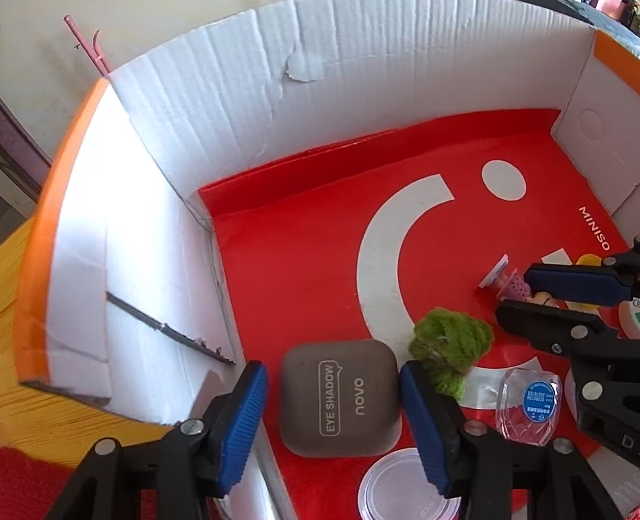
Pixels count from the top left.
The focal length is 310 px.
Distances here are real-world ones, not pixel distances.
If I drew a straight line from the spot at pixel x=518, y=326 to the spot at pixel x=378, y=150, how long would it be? Around 5.1 in
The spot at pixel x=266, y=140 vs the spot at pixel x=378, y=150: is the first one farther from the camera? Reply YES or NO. NO
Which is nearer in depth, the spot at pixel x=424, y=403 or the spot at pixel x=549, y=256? The spot at pixel x=424, y=403
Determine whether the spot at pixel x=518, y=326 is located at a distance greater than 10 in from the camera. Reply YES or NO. NO
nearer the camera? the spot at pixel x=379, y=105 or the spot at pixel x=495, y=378 The spot at pixel x=495, y=378
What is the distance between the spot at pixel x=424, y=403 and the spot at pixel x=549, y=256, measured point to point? Around 5.5 in
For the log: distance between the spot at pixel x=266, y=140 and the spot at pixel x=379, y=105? Around 2.6 in
